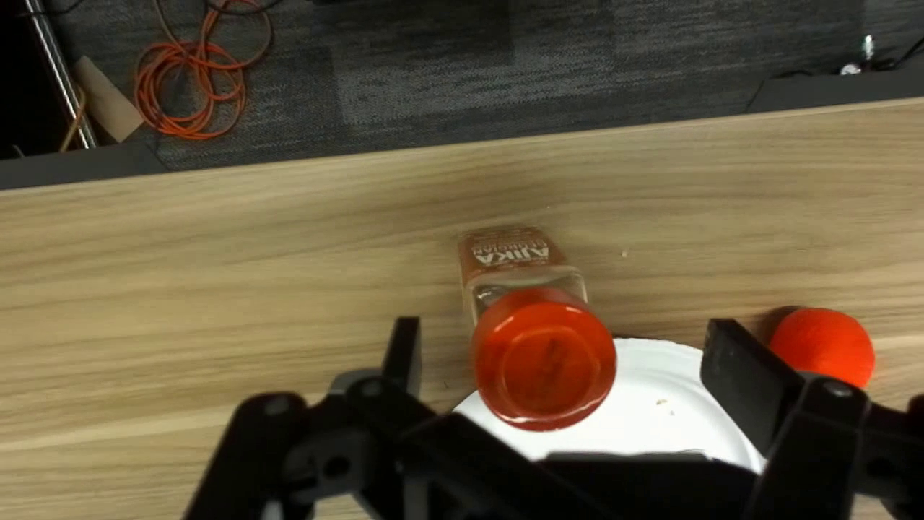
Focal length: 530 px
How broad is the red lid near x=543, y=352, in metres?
0.041 metres
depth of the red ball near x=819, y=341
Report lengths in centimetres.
24.2 centimetres
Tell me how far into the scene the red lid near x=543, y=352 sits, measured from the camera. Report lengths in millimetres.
156 millimetres
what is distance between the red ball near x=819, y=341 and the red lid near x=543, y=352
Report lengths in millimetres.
163 millimetres
